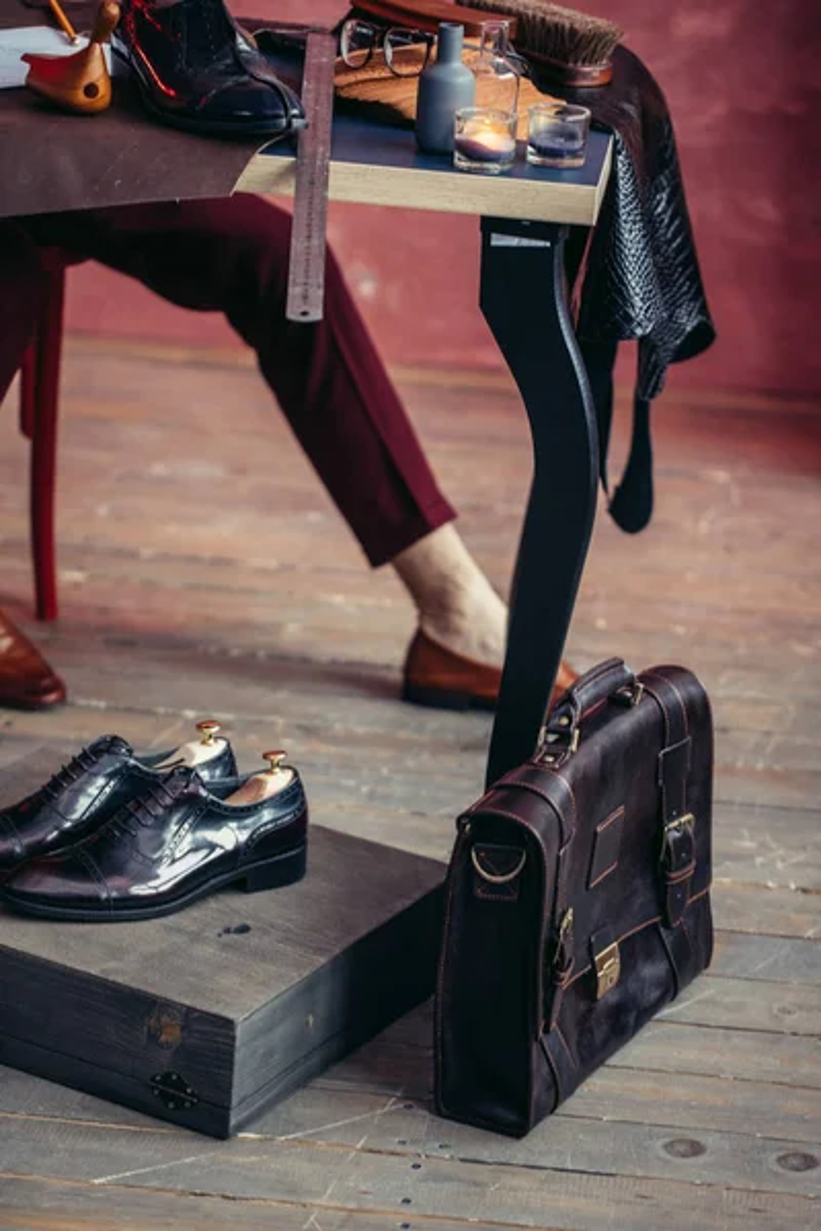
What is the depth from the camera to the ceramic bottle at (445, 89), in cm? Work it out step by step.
Opposite edges: (451, 23), (440, 156)
True size parallel to the image plane ≈ 12.6 cm
Size in the image = √((451 − 440)² + (156 − 23)²) = 133 px
Focal length ≈ 3460 px
Depth = focal length × true size / size in the image = 3460 × 12.6 / 133 = 327.8 cm
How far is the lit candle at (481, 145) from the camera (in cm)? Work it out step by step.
Opposite edges: (455, 146), (515, 146)
True size parallel to the image plane ≈ 5.6 cm
Size in the image = 515 − 455 = 60 px
Depth = focal length × true size / size in the image = 3460 × 5.6 / 60 = 322.9 cm
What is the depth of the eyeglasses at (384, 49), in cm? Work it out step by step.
Opposite edges: (337, 44), (433, 49)
True size parallel to the image plane ≈ 9.8 cm
Size in the image = √((433 − 337)² + (49 − 44)²) = 96 px
Depth = focal length × true size / size in the image = 3460 × 9.8 / 96 = 353.2 cm
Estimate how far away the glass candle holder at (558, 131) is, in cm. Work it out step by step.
Opposite edges: (558, 102), (558, 168)
True size parallel to the image plane ≈ 6.2 cm
Size in the image = 168 − 102 = 66 px
Depth = focal length × true size / size in the image = 3460 × 6.2 / 66 = 325.0 cm
